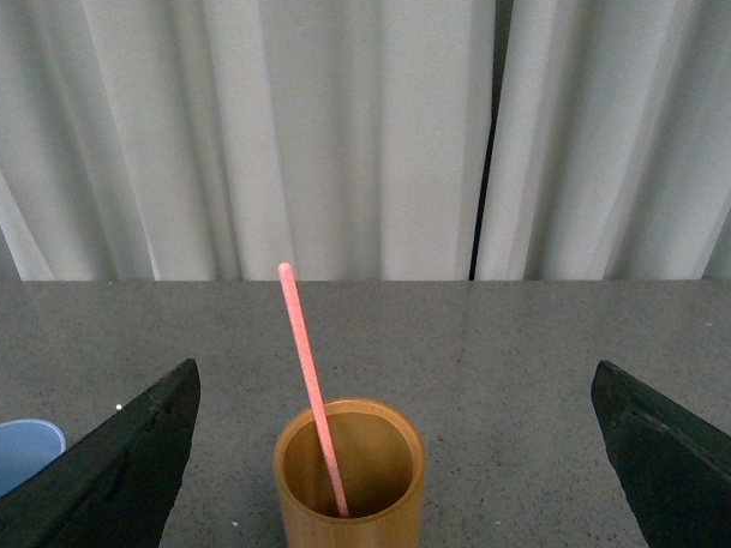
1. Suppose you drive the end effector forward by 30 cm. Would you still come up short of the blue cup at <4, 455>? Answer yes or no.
No
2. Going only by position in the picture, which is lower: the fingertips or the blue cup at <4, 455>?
The blue cup at <4, 455>
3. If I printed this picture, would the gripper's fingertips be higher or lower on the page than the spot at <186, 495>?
Higher
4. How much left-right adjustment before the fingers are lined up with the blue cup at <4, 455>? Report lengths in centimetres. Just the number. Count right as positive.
-22.7
